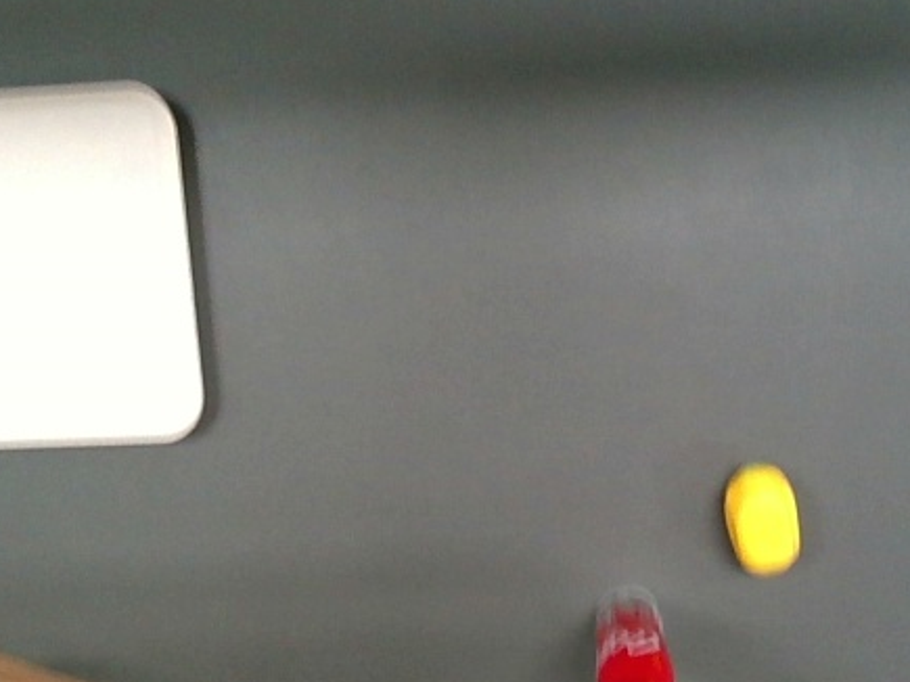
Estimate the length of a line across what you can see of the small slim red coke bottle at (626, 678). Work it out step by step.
Physical span ~ 5.0 cm
Edges: (597, 678), (674, 678)
Apparent span = 674 - 597 = 77 px
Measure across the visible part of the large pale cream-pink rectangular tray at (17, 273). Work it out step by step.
Physical span ~ 27.7 cm
Edges: (25, 87), (38, 447)
Apparent span = sqrt((38 - 25)**2 + (447 - 87)**2) = 360 px
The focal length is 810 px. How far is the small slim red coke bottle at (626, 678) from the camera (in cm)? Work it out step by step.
Distance from the camera = focal length * physical span / apparent span = 810 * 5.0 / 77 = 52.6 cm
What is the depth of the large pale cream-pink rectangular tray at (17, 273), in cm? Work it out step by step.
Distance from the camera = focal length * physical span / apparent span = 810 * 27.7 / 360 = 62.3 cm
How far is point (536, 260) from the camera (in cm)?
61.0
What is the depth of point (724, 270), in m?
0.605
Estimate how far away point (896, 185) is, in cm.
59.2
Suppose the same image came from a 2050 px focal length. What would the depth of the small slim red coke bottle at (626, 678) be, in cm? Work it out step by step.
Distance from the camera = focal length * physical span / apparent span = 2050 * 5.0 / 77 = 133.1 cm
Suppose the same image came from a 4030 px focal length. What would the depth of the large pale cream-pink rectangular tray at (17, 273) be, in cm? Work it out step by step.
Distance from the camera = focal length * physical span / apparent span = 4030 * 27.7 / 360 = 310.1 cm
